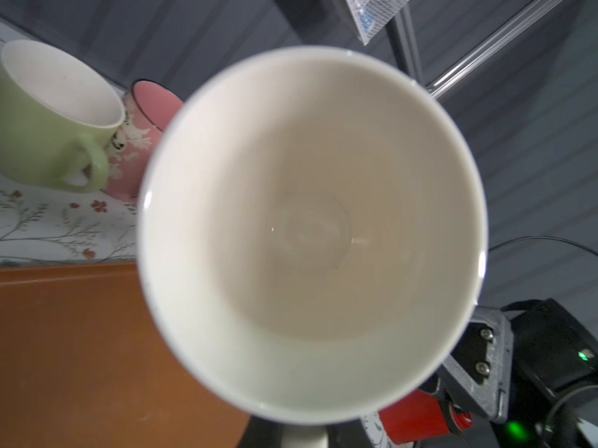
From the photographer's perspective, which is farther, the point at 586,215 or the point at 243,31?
the point at 586,215

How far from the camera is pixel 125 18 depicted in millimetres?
387

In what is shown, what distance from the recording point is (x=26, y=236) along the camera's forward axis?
0.755 ft

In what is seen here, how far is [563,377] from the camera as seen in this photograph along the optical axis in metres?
0.203

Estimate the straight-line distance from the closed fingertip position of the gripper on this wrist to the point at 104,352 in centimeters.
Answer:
22.5

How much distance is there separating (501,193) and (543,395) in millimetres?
526

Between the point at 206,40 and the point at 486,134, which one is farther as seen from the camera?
the point at 486,134

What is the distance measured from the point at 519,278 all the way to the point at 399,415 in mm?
390

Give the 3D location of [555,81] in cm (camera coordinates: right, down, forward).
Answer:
(60.7, -31.6, 58.5)

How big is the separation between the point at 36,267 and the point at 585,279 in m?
0.857

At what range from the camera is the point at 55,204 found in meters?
0.261

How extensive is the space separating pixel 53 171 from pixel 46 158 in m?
0.018

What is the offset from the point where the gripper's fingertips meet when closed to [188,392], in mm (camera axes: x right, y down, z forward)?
(-115, 113, 169)

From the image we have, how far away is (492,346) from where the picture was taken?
0.166 m

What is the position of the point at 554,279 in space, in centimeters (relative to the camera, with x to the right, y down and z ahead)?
(54.8, 11.0, 52.8)

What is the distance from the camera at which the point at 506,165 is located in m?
0.610

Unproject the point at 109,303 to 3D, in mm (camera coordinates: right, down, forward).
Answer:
(-185, 73, 249)

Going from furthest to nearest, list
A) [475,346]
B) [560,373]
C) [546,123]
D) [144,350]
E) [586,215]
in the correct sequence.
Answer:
1. [546,123]
2. [586,215]
3. [144,350]
4. [560,373]
5. [475,346]

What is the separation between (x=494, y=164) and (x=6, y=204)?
2.822 feet

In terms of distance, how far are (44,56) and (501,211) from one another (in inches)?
31.96

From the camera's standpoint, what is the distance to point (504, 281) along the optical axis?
0.576 meters

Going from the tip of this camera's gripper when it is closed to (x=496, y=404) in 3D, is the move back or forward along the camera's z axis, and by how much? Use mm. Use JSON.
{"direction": "forward", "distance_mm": 64}

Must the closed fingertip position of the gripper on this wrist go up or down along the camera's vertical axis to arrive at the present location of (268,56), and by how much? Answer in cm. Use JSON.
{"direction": "up", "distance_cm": 8.7}

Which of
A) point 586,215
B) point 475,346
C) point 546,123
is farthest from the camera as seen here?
point 546,123

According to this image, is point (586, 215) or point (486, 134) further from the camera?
point (486, 134)

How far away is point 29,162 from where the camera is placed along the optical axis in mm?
228

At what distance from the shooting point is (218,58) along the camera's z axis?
1.558ft
